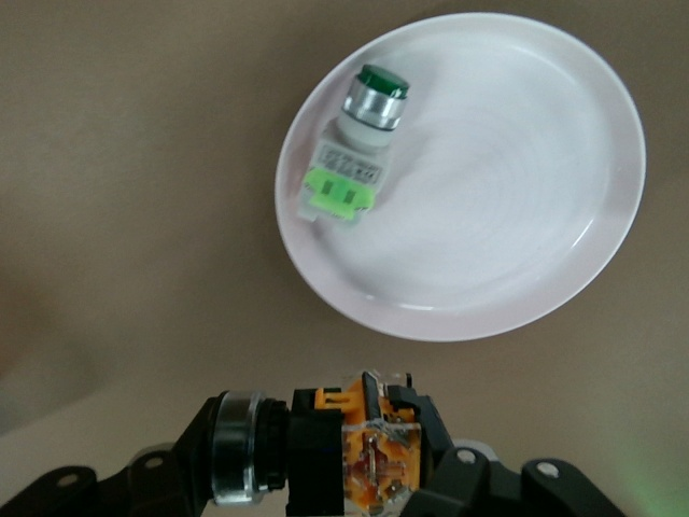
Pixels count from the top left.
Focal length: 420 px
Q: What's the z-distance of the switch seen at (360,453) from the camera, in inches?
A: 4.9 in
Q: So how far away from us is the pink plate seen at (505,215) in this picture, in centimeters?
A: 23.4 cm
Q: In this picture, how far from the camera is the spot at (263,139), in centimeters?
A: 22.4 cm
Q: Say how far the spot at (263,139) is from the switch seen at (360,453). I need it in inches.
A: 6.5 in
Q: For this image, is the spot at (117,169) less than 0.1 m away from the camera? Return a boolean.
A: false
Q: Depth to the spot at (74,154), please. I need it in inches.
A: 9.4 in
